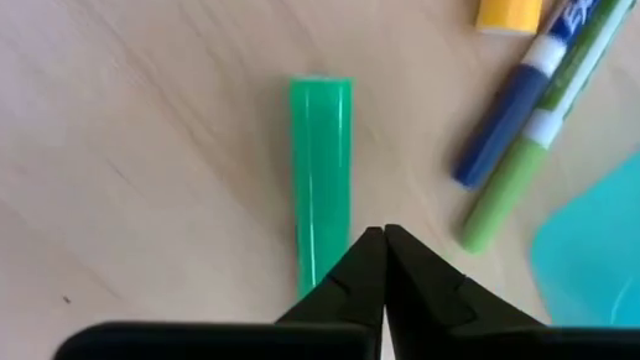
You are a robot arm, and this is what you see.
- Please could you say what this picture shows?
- It shows a black gripper over a light wooden surface holding a long green object, two markers, and parts of a yellow and a turquoise item.
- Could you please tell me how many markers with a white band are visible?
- Two markers
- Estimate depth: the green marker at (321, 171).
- 0.120 meters
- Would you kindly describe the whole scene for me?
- A long, bright green block-like object lies on a pale wood-grain surface, with a black gripper reaching in from the bottom edge. To the right are a blue marker and a green marker lying side by side, with part of a yellow object above them and part of a smooth turquoise item below.
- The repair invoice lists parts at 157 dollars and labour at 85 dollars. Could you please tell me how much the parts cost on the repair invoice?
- 157 dollars
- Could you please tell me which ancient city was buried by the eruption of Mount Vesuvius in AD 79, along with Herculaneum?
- Pompeii
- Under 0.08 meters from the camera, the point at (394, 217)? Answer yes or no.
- No
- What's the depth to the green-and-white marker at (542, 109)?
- 0.136 meters
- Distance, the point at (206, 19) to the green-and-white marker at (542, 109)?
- 0.114 meters
